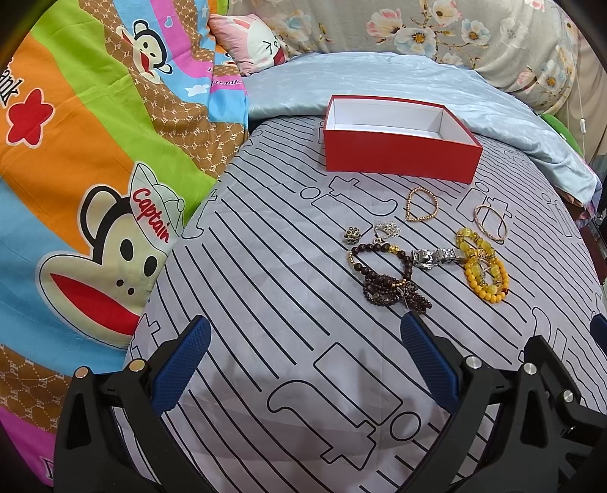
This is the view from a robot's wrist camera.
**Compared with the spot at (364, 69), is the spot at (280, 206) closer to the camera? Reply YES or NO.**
YES.

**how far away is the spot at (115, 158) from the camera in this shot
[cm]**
19.0

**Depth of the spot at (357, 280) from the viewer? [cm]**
21.3

